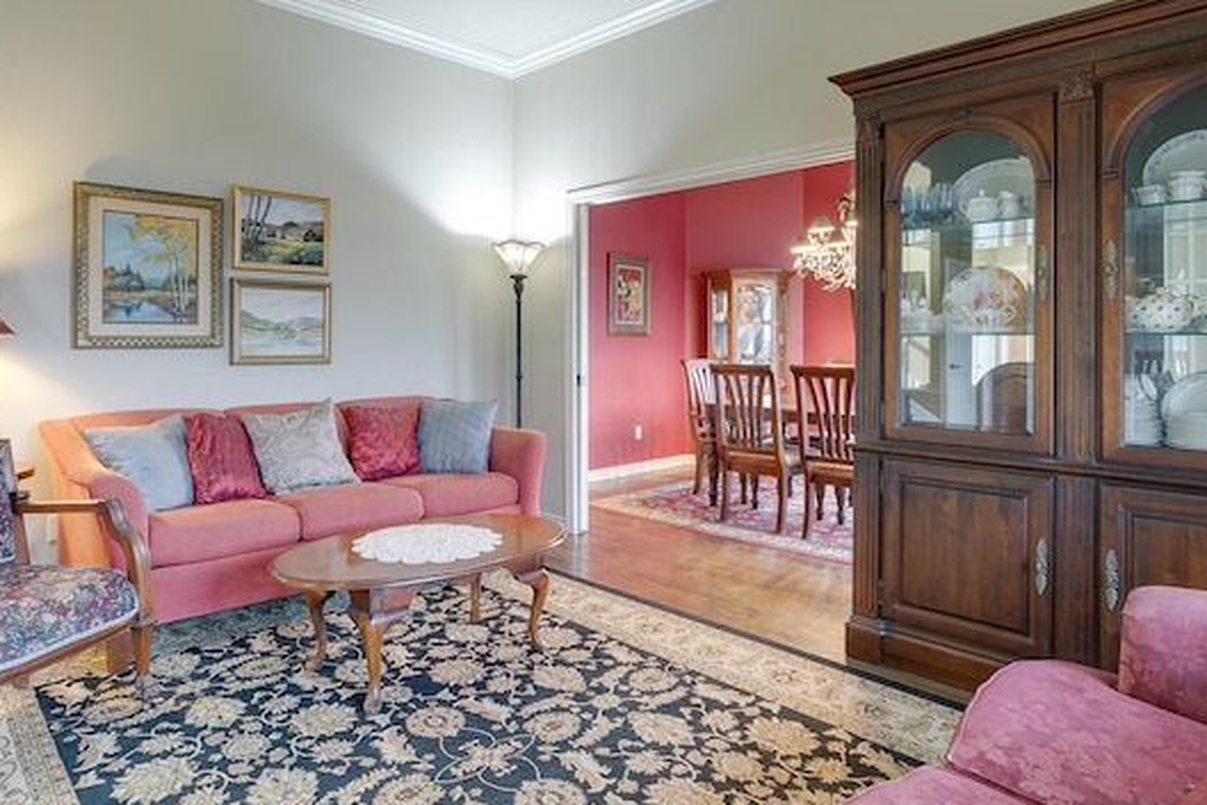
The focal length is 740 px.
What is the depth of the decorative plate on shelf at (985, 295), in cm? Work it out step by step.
Edge pixels: (943, 298), (1026, 298)
Real span ~ 29.9 cm
Span in pixels = 1026 - 943 = 83 px
Depth = focal length * real span / span in pixels = 740 * 29.9 / 83 = 266.6 cm
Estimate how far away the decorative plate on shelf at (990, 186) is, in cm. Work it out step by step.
Edge pixels: (955, 186), (1034, 186)
Real span ~ 27.9 cm
Span in pixels = 1034 - 955 = 79 px
Depth = focal length * real span / span in pixels = 740 * 27.9 / 79 = 261.3 cm
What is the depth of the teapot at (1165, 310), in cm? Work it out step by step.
Edge pixels: (1125, 309), (1195, 312)
Real span ~ 21.5 cm
Span in pixels = sqrt((1195 - 1125)**2 + (312 - 309)**2) = 70 px
Depth = focal length * real span / span in pixels = 740 * 21.5 / 70 = 227.3 cm
